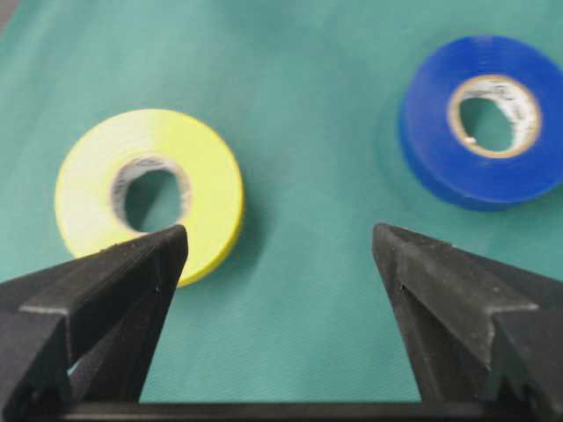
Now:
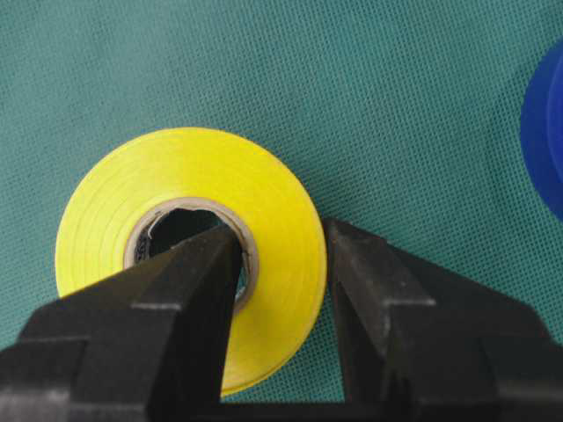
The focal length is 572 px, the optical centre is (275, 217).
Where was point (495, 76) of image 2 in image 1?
[380, 92]
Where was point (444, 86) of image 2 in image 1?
[346, 98]
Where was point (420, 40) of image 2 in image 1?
[330, 70]
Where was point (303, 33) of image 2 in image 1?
[252, 64]
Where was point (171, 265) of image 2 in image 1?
on the gripper
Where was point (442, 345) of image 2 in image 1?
on the gripper
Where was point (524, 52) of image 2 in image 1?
[398, 77]
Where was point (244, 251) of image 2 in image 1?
moved
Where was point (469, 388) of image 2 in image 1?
on the gripper
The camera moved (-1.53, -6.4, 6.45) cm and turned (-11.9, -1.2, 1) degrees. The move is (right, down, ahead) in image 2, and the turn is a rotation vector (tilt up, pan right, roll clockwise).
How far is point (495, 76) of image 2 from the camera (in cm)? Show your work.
Same point in image 1: (380, 92)
Lens distortion: small
Corrected for the turn = (380, 92) rotated by (11.9, 1.2, -1) degrees = (397, -43)
Shift in y = -43 - 76 = -119 px
Pixels from centre = -43 - 217 = -260 px
Depth = (focal length × move down - pixels from centre × move ahead) / shift = (572 × (-6.4) - (-260) × 6.45) / (-119) = (-3660.8 - (-1677)) / (-119) = -1983.8 / (-119) = 16.7 cm
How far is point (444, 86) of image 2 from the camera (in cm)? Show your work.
Same point in image 1: (346, 98)
Lens distortion: small
Corrected for the turn = (346, 98) rotated by (11.9, 1.2, -1) degrees = (360, -36)
Shift in y = -36 - 86 = -122 px
Pixels from centre = -36 - 217 = -253 px
Depth = (focal length × move down - pixels from centre × move ahead) / shift = (572 × (-6.4) - (-253) × 6.45) / (-122) = (-3660.8 - (-1631.85)) / (-122) = -2028.95 / (-122) = 16.6 cm
